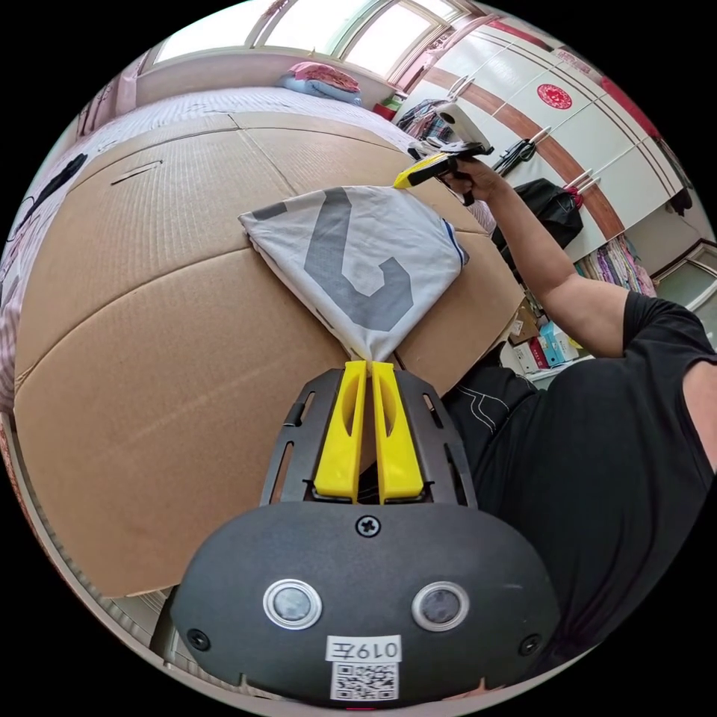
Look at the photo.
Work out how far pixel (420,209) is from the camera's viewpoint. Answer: 33.3 cm
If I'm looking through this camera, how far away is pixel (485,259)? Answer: 48.6 cm
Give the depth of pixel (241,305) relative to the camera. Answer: 17.7 cm
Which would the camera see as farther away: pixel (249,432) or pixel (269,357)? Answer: pixel (269,357)
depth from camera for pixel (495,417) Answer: 25.2 cm
